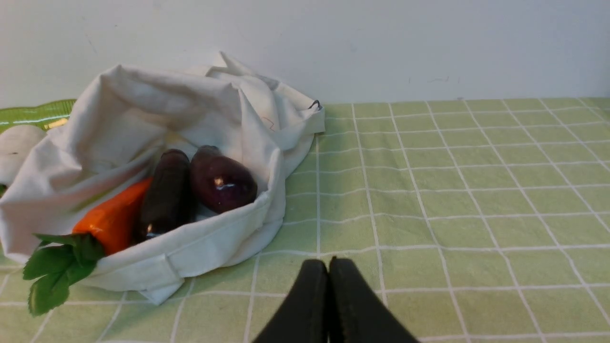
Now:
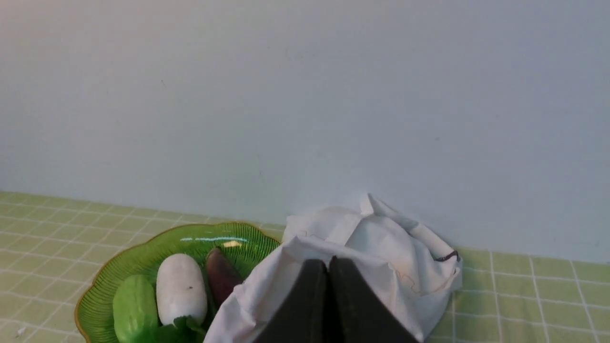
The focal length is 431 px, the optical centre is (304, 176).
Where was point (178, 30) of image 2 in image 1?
out of view
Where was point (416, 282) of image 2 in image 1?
[274, 122]
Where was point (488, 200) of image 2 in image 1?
[342, 41]
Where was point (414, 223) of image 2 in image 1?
[275, 82]
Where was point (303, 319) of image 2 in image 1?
on the gripper
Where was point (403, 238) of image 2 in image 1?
[260, 87]
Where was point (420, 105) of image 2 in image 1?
out of view
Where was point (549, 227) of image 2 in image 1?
[402, 65]
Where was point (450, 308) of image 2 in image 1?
[314, 150]
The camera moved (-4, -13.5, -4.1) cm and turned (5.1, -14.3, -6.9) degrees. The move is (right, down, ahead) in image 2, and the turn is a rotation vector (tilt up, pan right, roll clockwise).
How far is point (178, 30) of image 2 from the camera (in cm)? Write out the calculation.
In image 1: out of view, so can't triangulate
Depth ≈ 52.5 cm
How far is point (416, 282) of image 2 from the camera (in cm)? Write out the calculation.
In image 1: (274, 122)
Lens distortion: small
Corrected for the turn = (274, 122) rotated by (-5.1, 14.3, 6.9) degrees = (387, 164)
Disparity in y = 164 − 282 = -118 px
Pixels from centre = 164 − 176 = -12 px
Depth = (focal length × move down − pixels from centre × move ahead) / disparity = (431 × (-13.5) − (-12) × (-4.1)) / (-118) = (-5818.5 − 49.2) / (-118) = -5867.7 / (-118) = 49.7 cm
